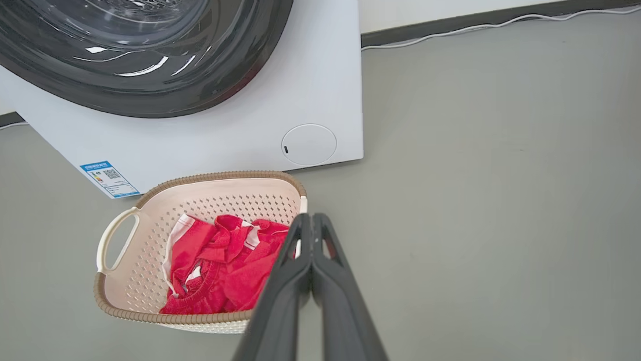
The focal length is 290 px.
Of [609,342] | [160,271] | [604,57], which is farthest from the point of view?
[604,57]

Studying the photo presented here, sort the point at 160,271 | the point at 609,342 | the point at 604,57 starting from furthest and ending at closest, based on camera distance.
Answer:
the point at 604,57
the point at 160,271
the point at 609,342

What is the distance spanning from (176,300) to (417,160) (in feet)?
1.599

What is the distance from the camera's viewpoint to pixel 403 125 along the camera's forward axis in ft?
2.130

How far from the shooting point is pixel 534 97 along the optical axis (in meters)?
0.622

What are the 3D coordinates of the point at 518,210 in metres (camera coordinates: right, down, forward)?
(0.304, 0.047, 0.449)

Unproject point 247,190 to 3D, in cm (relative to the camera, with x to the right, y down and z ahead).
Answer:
(-12.0, 1.7, 46.5)

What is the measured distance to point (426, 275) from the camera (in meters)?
0.411

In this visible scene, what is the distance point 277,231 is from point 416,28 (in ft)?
2.495

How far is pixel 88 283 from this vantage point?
1.718 feet

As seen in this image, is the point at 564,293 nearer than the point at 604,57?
Yes

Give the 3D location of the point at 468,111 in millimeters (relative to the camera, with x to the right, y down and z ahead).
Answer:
(317, -148, 635)

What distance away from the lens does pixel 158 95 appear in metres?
0.416

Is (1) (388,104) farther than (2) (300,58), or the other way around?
(1) (388,104)

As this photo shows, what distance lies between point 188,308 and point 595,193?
640 mm

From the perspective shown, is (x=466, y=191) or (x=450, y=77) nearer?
(x=466, y=191)

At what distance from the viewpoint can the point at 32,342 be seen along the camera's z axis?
0.463 meters

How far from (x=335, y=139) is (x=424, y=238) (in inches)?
9.14

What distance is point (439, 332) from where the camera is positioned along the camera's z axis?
364 mm

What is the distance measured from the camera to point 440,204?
1.600 feet

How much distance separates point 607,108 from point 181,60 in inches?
29.58

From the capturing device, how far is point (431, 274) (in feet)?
1.352

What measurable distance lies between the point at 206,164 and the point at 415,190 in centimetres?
40.0
